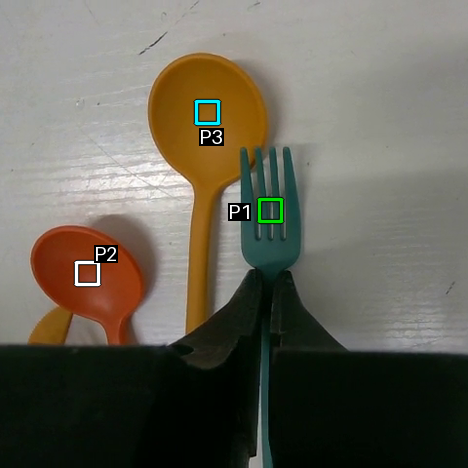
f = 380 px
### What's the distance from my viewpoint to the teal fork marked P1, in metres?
The depth is 0.143 m.

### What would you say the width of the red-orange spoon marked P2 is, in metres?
Around 0.044 m, I'd say.

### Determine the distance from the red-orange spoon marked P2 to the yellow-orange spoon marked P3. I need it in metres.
It's about 0.077 m.

